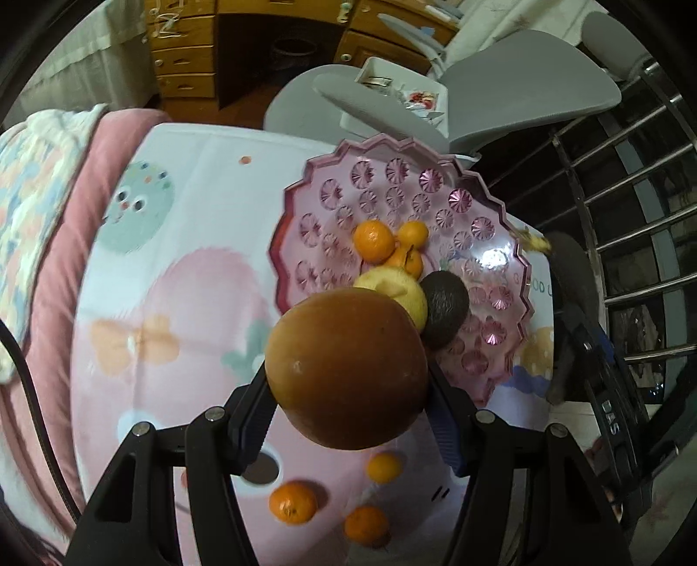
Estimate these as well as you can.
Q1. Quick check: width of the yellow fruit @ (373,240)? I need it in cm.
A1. 3.6 centimetres

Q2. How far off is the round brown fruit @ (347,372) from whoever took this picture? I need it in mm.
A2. 82 millimetres

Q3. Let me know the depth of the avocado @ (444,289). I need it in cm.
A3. 23.2 centimetres

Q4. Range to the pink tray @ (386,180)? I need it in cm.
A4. 26.1 centimetres

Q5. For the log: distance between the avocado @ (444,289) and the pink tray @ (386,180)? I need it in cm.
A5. 12.8 centimetres

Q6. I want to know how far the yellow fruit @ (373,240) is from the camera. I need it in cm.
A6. 23.6 centimetres

